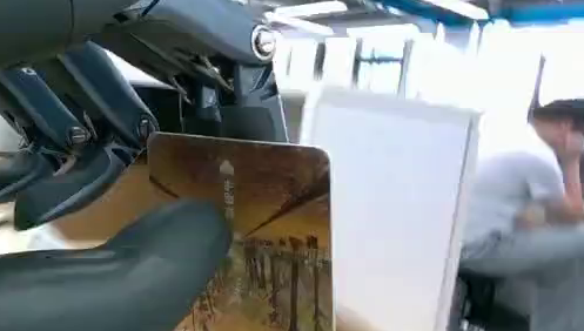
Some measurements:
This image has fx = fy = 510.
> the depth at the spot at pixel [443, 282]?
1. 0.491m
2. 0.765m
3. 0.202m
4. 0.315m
1. 0.491m
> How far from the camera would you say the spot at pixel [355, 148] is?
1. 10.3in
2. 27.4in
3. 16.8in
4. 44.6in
3. 16.8in
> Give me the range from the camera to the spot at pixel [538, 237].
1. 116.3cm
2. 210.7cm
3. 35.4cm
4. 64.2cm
2. 210.7cm
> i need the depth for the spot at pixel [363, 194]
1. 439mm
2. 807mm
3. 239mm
1. 439mm
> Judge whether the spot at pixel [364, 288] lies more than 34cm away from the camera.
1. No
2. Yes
2. Yes
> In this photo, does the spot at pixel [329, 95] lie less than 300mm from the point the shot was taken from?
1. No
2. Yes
1. No
